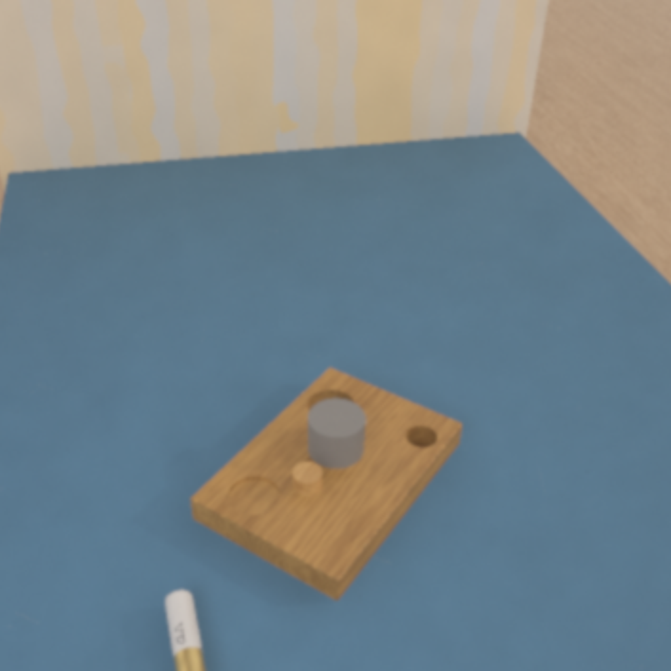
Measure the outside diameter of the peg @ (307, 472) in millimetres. 23
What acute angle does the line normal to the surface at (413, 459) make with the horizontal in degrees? 90
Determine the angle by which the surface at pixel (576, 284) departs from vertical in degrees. 90
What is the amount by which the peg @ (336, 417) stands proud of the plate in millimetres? 33
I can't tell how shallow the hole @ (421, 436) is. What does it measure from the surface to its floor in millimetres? 19
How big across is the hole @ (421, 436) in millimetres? 26
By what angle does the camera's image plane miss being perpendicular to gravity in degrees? 54
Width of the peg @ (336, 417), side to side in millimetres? 45
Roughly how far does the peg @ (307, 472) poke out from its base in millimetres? 14
